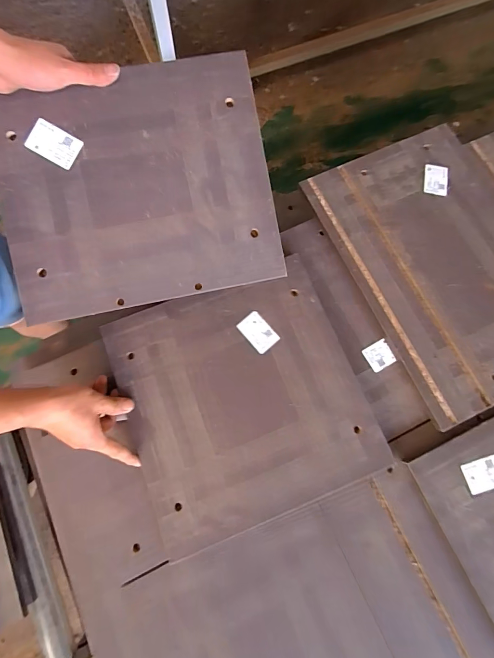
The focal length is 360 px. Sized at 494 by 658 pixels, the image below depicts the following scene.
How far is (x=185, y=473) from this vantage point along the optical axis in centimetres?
54.1

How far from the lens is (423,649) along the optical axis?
541 mm

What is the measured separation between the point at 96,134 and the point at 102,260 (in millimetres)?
157

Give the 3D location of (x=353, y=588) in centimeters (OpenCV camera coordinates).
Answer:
(14.6, 35.7, 54.9)

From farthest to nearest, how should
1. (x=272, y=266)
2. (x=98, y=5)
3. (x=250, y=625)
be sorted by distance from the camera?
1. (x=98, y=5)
2. (x=250, y=625)
3. (x=272, y=266)

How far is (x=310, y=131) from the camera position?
53.96 inches

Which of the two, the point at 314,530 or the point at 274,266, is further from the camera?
the point at 314,530

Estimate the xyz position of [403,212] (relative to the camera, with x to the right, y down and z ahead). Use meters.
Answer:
(0.278, -0.210, 0.636)

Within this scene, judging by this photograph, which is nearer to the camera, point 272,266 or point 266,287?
point 272,266

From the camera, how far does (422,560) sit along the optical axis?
0.561 m

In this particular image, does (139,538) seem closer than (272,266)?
No

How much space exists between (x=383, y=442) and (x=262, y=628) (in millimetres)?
300

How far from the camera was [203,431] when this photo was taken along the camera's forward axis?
1.817 ft

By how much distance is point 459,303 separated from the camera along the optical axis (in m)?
0.613

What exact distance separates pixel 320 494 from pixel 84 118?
0.600 meters

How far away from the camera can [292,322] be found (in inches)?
23.23

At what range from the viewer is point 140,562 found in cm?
53.4

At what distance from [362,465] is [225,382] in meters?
0.235

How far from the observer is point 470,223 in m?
0.637

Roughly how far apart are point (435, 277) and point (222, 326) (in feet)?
1.219

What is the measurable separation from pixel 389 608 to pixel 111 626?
15.10 inches

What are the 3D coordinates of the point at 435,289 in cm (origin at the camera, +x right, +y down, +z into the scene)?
(31.5, -7.0, 61.7)

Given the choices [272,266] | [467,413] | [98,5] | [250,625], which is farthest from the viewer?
[98,5]
